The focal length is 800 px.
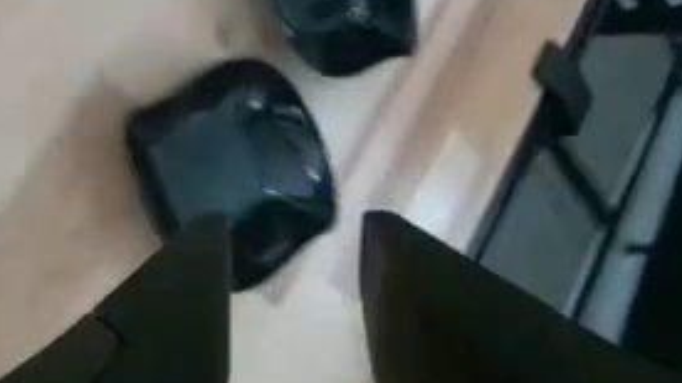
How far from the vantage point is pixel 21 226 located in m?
0.268

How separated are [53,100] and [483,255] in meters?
0.260

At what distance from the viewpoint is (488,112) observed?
0.446 metres

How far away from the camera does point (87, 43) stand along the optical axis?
0.279 meters

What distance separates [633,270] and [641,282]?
0.122 feet

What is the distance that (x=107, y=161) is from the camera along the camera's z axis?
289mm

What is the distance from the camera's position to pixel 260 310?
34.8cm

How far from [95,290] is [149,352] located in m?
0.238

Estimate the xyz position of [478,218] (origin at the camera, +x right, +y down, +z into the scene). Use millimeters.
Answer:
(72, 14, 448)

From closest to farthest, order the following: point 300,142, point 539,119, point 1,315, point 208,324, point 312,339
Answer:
point 208,324 → point 1,315 → point 300,142 → point 312,339 → point 539,119

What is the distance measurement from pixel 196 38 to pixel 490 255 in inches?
8.72

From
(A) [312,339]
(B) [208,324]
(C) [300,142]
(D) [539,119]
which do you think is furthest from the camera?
(D) [539,119]

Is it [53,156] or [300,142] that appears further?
[300,142]

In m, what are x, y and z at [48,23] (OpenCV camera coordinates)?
(-0.103, -0.059, 0.267)

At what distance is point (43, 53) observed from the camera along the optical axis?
267mm

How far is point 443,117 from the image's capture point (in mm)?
420

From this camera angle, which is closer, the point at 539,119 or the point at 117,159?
the point at 117,159

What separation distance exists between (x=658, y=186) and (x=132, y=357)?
98.92 inches

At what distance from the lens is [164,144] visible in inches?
10.98

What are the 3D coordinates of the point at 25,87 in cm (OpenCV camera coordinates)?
(-10.9, -3.6, 26.4)

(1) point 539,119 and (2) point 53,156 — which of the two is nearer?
(2) point 53,156

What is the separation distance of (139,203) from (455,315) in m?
0.239

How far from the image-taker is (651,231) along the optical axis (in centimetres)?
236.4
